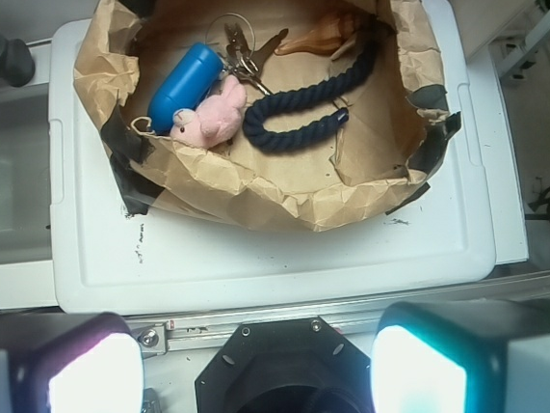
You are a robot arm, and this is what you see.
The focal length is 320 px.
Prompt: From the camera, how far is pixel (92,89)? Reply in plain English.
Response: The range from the camera to pixel (92,89) is 19.8 cm.

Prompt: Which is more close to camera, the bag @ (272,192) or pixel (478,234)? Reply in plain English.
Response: Comparing the bag @ (272,192) with pixel (478,234), the nearer to the camera is the bag @ (272,192).

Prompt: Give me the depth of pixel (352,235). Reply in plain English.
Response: From the lens, pixel (352,235) is about 28.8 cm away.

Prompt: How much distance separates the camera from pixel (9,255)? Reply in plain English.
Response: Pixel (9,255) lies at roughly 27.1 cm from the camera.

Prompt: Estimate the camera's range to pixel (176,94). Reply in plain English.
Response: Relative to the camera, pixel (176,94) sits at a depth of 26.0 cm.

